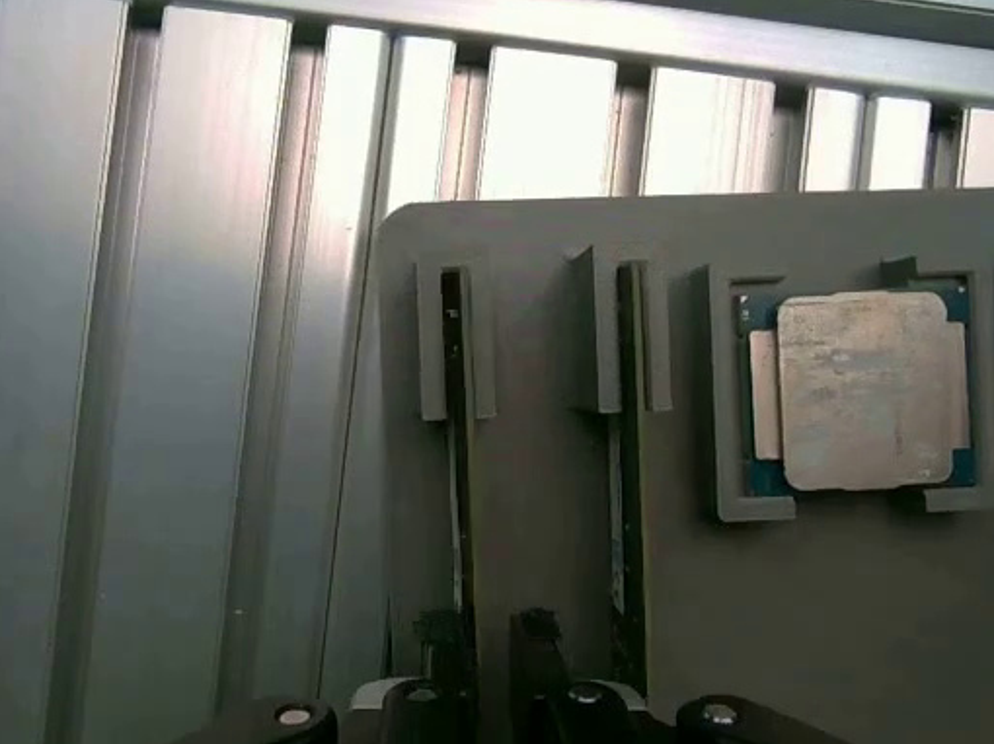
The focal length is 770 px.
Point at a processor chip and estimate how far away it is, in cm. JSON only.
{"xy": [858, 384], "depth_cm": 16.7}
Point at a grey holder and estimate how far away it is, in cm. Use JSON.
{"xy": [531, 279], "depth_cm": 17.9}
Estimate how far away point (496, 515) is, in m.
0.18
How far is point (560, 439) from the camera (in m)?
0.18
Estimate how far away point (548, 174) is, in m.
0.19
